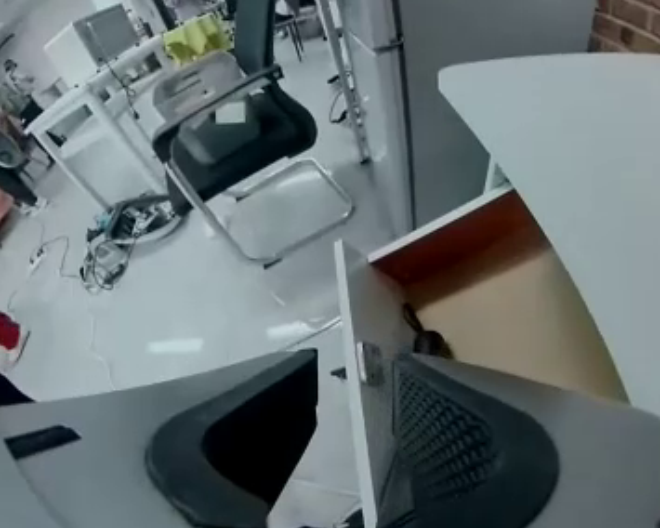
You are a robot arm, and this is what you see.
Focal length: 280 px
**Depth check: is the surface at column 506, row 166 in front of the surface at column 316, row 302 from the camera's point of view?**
yes

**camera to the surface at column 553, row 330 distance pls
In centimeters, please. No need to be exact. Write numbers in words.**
twenty-seven centimetres

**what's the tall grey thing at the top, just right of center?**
looks like a fridge

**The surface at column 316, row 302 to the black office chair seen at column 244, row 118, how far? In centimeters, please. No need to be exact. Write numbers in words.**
sixty-three centimetres

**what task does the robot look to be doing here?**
opening or closing a drawer

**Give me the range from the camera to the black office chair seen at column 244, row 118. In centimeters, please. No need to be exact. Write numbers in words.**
sixty-nine centimetres

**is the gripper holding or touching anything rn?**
Its right finger looks to be at the drawer front, but nothing is clearly gripped between the fingers.

